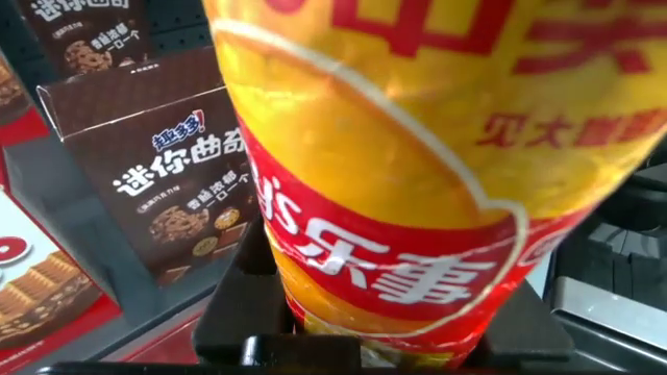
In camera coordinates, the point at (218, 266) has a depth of 26.1cm.
